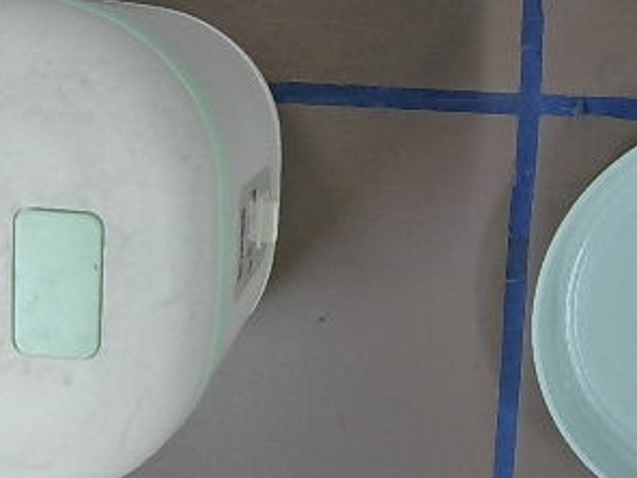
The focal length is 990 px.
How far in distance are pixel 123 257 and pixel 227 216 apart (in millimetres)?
41

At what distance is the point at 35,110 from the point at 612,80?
26.4 centimetres

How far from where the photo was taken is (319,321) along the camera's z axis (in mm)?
494

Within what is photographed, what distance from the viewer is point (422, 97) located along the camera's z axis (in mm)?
461

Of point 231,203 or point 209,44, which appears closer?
point 231,203

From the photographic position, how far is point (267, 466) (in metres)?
0.52

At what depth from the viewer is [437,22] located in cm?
45.2

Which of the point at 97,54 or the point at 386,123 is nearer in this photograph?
the point at 97,54

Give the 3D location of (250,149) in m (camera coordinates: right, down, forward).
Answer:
(-0.025, -0.034, 0.381)

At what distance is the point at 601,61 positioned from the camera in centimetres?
44.4

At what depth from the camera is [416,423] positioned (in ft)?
1.64

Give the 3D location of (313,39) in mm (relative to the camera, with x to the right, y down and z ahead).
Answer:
(-3, -93, 463)

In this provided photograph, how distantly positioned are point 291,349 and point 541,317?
125 mm

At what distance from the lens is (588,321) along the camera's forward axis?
1.503ft

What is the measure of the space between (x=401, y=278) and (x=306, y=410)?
0.08 metres

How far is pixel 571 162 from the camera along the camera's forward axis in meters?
0.46

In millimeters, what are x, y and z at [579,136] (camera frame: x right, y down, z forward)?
(122, -48, 454)

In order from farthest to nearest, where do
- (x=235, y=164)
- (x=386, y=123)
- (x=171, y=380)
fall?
(x=386, y=123) > (x=235, y=164) > (x=171, y=380)

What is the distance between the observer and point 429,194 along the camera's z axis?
471 mm

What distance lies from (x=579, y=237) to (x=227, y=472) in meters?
0.21

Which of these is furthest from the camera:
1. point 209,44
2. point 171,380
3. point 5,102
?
point 209,44

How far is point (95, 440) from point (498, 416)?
0.23 metres

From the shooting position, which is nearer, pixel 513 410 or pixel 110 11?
pixel 110 11
